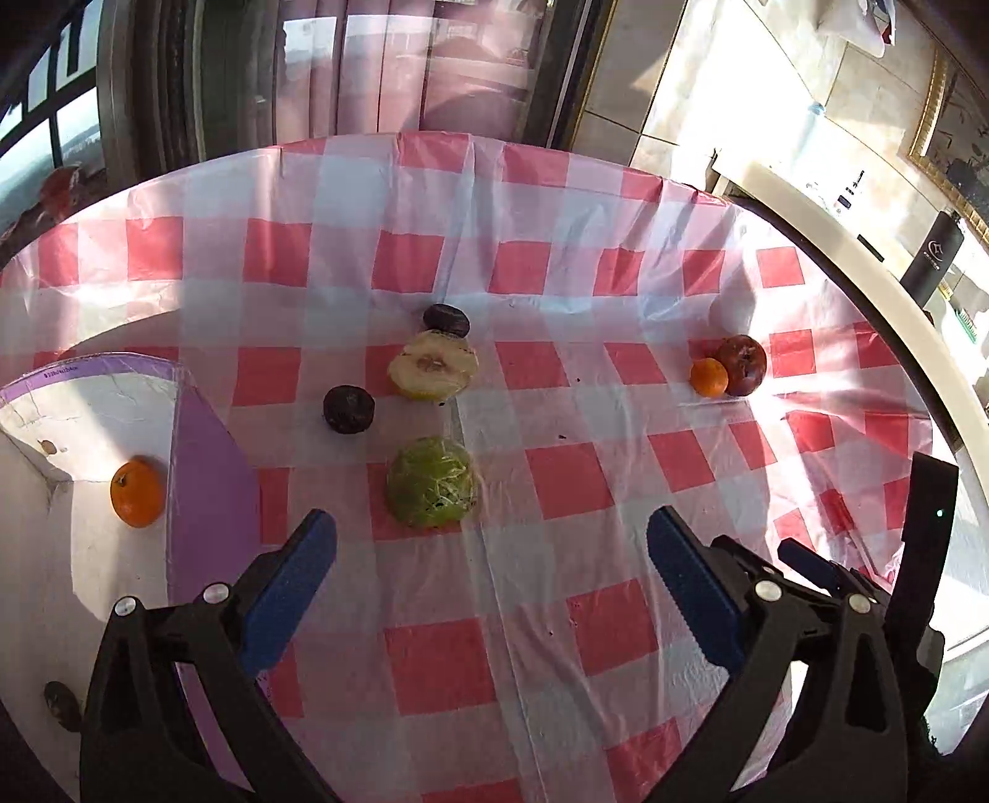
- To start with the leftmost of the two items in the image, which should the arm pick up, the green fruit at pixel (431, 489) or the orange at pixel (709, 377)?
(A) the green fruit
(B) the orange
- (A)
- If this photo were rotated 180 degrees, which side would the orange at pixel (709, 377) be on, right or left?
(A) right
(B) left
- (B)
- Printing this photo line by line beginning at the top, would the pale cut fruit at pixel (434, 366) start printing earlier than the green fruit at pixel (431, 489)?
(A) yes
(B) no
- (A)
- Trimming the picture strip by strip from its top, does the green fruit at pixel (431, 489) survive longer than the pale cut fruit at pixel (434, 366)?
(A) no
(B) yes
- (B)
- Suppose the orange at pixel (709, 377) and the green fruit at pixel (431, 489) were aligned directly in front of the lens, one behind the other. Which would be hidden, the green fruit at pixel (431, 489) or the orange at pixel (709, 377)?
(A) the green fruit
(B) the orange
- (B)
